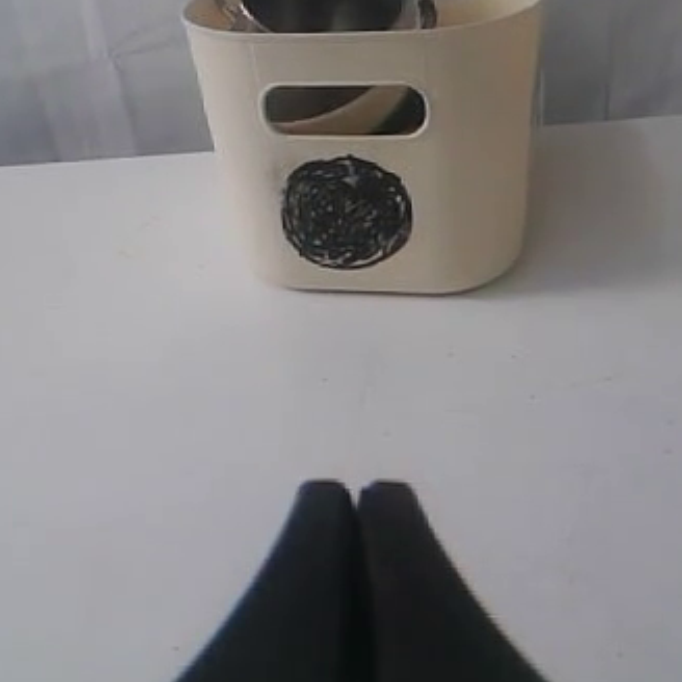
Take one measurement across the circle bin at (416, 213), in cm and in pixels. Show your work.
Actual size ≈ 15.6 cm
Opposite edges: (204, 103), (531, 103)
Apparent size = 531 − 204 = 327 px
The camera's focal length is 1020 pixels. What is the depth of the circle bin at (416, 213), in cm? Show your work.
Distance from the camera = focal length × actual size ÷ apparent size = 1020 × 15.6 ÷ 327 = 48.7 cm
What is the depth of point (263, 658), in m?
0.079
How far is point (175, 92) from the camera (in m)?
0.782
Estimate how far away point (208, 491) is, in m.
0.409
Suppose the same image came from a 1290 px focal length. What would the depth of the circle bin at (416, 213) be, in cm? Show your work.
Distance from the camera = focal length × actual size ÷ apparent size = 1290 × 15.6 ÷ 327 = 61.5 cm
